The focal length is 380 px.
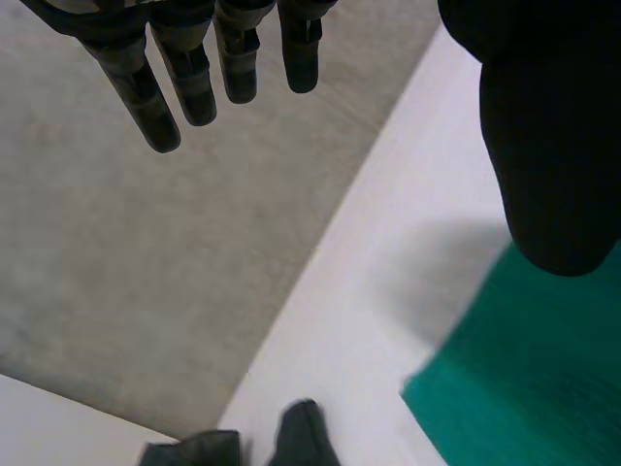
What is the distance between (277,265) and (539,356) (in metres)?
0.446

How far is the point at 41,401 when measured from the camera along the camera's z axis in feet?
1.652

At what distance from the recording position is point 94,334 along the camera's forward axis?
541mm

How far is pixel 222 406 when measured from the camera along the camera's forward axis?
59.3cm

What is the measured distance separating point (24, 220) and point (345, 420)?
1.619 ft

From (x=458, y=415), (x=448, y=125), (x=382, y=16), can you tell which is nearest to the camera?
(x=458, y=415)

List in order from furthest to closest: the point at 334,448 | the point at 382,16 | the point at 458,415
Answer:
the point at 382,16
the point at 334,448
the point at 458,415

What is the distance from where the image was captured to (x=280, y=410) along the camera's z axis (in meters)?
0.388

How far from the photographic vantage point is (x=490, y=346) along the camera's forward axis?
189 mm

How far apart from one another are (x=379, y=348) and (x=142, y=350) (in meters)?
0.419

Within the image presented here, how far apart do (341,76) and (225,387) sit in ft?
1.665

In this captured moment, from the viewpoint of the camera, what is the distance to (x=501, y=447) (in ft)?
0.512

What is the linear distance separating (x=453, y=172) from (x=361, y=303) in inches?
5.42

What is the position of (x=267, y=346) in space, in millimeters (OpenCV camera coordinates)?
(-65, 162, 561)

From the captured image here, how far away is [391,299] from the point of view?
29.9cm

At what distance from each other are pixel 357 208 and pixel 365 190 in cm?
3.0

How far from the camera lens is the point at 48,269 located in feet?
1.697

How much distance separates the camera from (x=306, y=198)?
579 millimetres

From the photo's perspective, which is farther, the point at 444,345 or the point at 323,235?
the point at 323,235

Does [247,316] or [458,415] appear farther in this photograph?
[247,316]

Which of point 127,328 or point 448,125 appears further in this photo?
point 127,328

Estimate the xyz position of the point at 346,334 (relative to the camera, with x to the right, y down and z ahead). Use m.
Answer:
(0.031, 0.087, 0.339)

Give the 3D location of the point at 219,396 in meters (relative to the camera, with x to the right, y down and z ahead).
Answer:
(-0.143, 0.250, 0.590)
